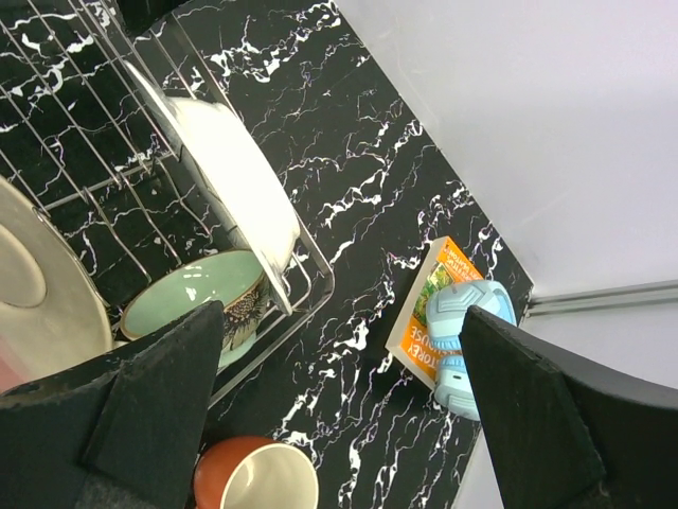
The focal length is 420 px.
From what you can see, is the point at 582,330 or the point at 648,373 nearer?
the point at 648,373

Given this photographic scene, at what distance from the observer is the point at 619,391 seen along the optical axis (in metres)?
0.07

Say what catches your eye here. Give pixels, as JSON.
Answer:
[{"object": "white plate", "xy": [228, 175]}]

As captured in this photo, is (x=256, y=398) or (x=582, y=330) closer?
(x=256, y=398)

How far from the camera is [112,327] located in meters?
0.36

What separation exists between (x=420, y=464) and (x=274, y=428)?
220 mm

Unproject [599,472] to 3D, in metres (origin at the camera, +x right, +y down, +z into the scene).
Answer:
(0.042, 0.035, 0.068)

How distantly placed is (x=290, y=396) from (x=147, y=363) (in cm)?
37.8

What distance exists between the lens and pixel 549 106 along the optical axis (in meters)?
0.56

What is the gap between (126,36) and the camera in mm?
421

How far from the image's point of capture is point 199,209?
1.417ft

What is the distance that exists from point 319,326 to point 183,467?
0.38 m

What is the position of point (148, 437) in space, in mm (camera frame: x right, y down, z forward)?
(-44, 40, 93)

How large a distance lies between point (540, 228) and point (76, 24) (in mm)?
688

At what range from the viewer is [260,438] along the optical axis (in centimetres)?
35.2

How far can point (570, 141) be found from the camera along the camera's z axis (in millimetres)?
574

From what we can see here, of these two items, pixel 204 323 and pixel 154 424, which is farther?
pixel 204 323

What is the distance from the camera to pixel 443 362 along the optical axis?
48.8cm
